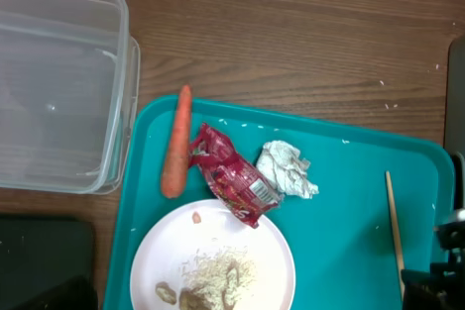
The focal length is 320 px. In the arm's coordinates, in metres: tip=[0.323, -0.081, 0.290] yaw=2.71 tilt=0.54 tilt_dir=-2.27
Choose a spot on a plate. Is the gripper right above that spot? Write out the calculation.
Plate: at (180, 239)
Where the gripper would land: (209, 222)
Error right in the image ≈ -0.032 m
Error up in the image ≈ -0.019 m
Image right, in the arm's axes = (cos(yaw), sin(yaw)) = (cos(2.71), sin(2.71)) = (-0.908, 0.418)
Image up, in the arm's axes = (-sin(yaw), cos(yaw)) = (-0.418, -0.908)
Move = error right * image right + error up * image up = -0.032 * (-0.908, 0.418) + (-0.019) * (-0.418, -0.908) = (0.037, 0.004) m
Target = tip + move = (0.323, -0.081) + (0.037, 0.004) = (0.360, -0.077) m
Length of the move = sqrt(0.037^2 + 0.004^2) = 0.037 m
Lined up (within 0.02 m)? 0.037 >= 0.02, so no
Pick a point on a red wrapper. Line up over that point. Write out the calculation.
Red wrapper: at (237, 183)
Where the gripper would land: (209, 222)
Error right in the image ≈ 0.031 m
Error up in the image ≈ 0.046 m
Image right, in the arm's axes = (cos(yaw), sin(yaw)) = (cos(2.71), sin(2.71)) = (-0.908, 0.418)
Image up, in the arm's axes = (-sin(yaw), cos(yaw)) = (-0.418, -0.908)
Move = error right * image right + error up * image up = 0.031 * (-0.908, 0.418) + 0.046 * (-0.418, -0.908) = (-0.047, -0.029) m
Target = tip + move = (0.323, -0.081) + (-0.047, -0.029) = (0.276, -0.110) m
Length of the move = sqrt((-0.047)^2 + (-0.029)^2) = 0.055 m
Lined up before moving (within 0.02 m)? 0.055 >= 0.02, so no
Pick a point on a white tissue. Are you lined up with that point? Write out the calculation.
White tissue: at (282, 167)
Where the gripper would land: (209, 222)
Error right in the image ≈ 0.079 m
Error up in the image ≈ 0.064 m
Image right, in the arm's axes = (cos(yaw), sin(yaw)) = (cos(2.71), sin(2.71)) = (-0.908, 0.418)
Image up, in the arm's axes = (-sin(yaw), cos(yaw)) = (-0.418, -0.908)
Move = error right * image right + error up * image up = 0.079 * (-0.908, 0.418) + 0.064 * (-0.418, -0.908) = (-0.098, -0.025) m
Target = tip + move = (0.323, -0.081) + (-0.098, -0.025) = (0.225, -0.106) m
Length of the move = sqrt((-0.098)^2 + (-0.025)^2) = 0.101 m
Lined up (within 0.02 m)? 0.101 >= 0.02, so no
